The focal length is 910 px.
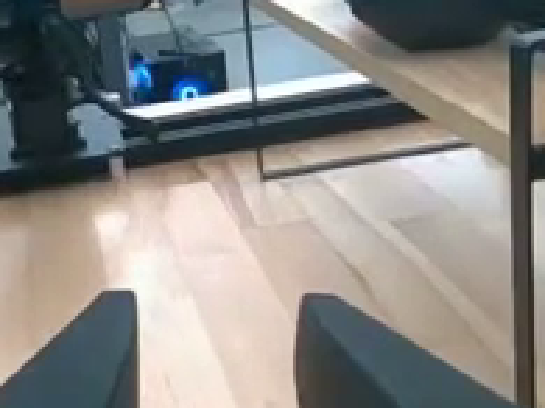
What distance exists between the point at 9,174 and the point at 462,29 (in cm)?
44.2

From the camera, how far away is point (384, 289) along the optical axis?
21.26 inches

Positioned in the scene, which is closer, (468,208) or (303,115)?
(468,208)

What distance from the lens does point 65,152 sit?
0.753 metres

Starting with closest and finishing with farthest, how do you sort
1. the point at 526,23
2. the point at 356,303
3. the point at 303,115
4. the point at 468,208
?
the point at 526,23 → the point at 356,303 → the point at 468,208 → the point at 303,115

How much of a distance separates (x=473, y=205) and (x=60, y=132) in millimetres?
336

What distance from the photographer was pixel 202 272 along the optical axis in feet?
1.894

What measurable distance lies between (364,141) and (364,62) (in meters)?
0.356

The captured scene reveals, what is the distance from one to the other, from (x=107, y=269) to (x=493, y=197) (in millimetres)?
272

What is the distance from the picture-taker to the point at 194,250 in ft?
1.985

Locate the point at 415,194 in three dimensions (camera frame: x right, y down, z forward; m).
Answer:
(0.099, -0.007, 0.674)

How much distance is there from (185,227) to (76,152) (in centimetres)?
16.5

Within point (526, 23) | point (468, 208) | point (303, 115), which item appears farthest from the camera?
point (303, 115)

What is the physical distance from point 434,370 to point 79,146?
2.286ft

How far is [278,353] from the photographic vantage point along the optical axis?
0.483 m

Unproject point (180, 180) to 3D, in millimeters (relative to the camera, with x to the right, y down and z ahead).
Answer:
(-76, -19, 735)

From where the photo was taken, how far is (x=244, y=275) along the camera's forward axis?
0.570m

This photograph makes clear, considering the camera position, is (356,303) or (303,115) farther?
(303,115)

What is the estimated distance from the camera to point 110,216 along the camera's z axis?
0.674 metres

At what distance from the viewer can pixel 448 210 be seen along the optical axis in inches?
25.32

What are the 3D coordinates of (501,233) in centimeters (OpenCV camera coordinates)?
(14.2, 1.9, 60.4)

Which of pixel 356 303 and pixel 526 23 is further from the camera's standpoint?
pixel 356 303

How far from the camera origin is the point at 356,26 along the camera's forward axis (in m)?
0.488
